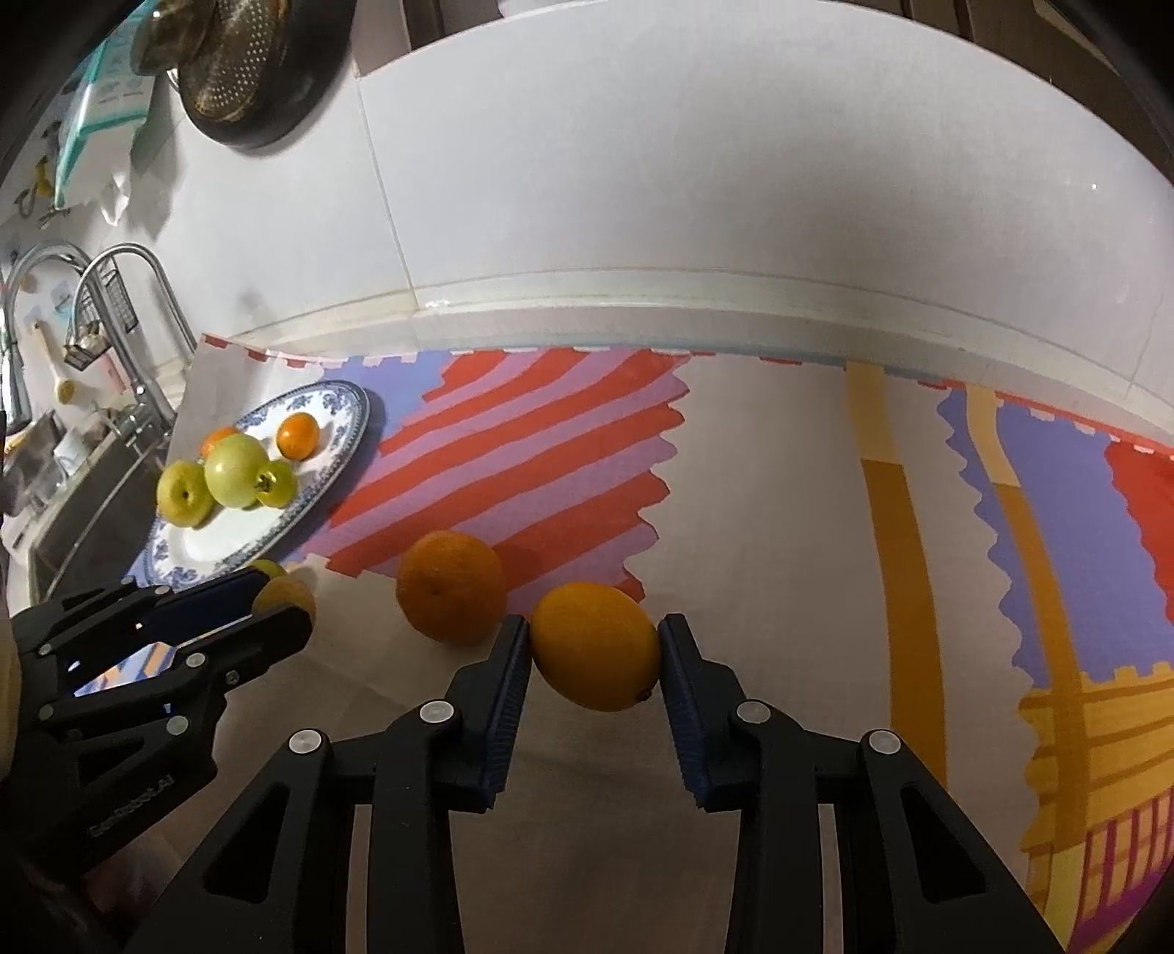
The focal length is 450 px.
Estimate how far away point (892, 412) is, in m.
0.219
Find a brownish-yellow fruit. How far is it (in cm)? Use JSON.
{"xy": [450, 581], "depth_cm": 14.4}
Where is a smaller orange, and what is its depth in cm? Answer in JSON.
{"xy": [299, 432], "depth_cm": 25.4}
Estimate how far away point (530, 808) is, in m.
0.119
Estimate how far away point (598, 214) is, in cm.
23.5
